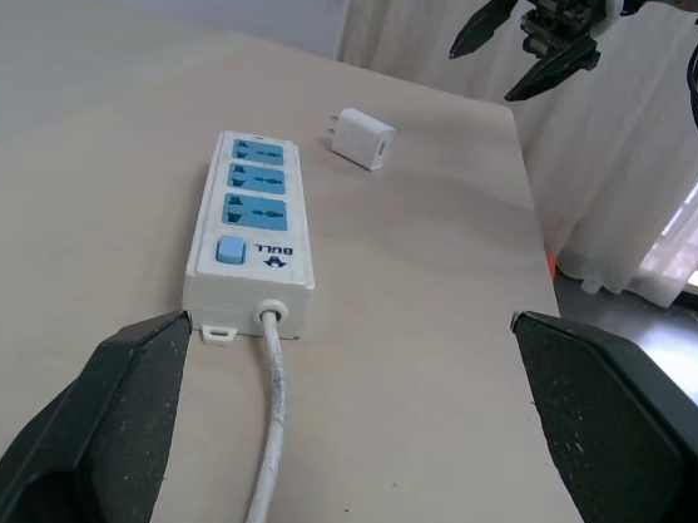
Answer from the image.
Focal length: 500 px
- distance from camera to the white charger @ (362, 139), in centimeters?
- 39.9 cm
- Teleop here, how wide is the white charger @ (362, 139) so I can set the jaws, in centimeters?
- 4.9 cm
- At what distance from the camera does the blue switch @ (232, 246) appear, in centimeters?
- 21.6 cm
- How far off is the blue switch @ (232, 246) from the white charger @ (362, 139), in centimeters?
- 22.5 cm
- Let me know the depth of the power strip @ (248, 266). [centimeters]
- 21.3 cm
